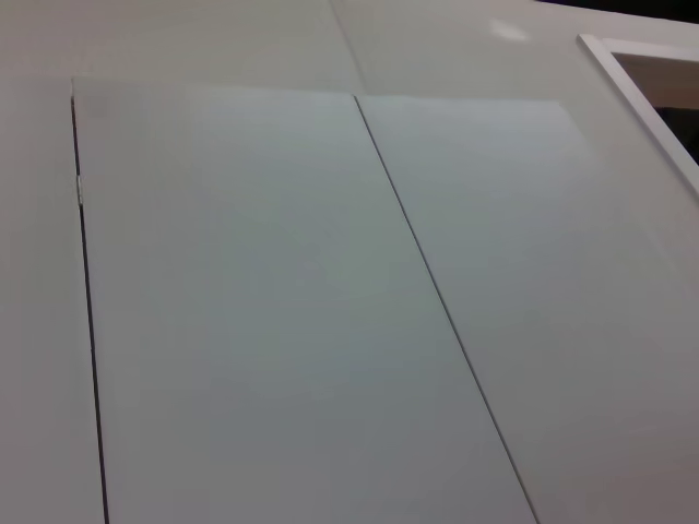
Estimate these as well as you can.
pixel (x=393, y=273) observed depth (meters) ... 0.822
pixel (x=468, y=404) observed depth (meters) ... 0.729
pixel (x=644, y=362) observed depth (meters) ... 0.851
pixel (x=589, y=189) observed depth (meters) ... 1.065
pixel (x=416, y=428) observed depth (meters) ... 0.691
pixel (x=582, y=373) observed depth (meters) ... 0.807
